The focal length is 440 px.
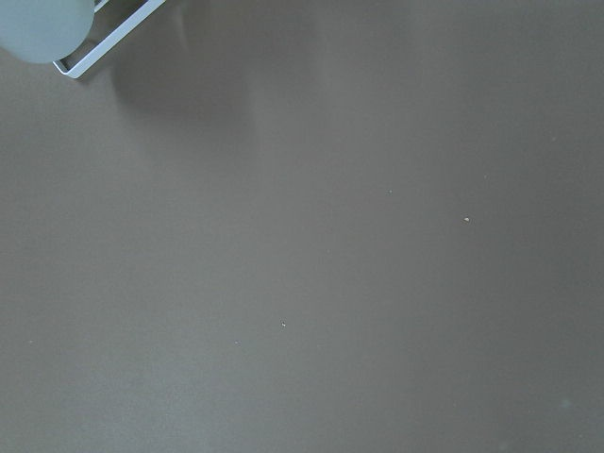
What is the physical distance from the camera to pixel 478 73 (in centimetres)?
35.9

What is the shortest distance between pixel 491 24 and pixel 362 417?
35.2 cm

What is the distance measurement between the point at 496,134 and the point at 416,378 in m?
0.22

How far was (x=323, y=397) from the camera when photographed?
0.39 m

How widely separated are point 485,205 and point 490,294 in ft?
0.25

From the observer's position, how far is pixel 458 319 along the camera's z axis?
0.38 metres

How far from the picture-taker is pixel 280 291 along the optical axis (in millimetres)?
386

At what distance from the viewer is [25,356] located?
1.328 ft

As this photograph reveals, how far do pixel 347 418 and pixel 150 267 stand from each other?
222 mm

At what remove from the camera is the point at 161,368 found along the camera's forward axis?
15.70 inches

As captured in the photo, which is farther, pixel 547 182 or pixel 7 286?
pixel 7 286

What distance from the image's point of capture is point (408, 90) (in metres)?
0.36

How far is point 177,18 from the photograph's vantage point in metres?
0.37

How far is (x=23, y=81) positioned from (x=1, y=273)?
172 millimetres

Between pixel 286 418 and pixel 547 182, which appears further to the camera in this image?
pixel 286 418

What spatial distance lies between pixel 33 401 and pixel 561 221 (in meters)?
0.50

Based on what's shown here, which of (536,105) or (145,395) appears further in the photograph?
(145,395)

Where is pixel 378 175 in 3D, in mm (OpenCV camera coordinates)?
(65, -46, 371)

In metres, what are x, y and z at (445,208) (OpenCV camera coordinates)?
(0.121, -0.018, 0.371)

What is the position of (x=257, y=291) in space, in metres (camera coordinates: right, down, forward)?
(-0.040, 0.055, 0.387)

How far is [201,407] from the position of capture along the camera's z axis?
401mm
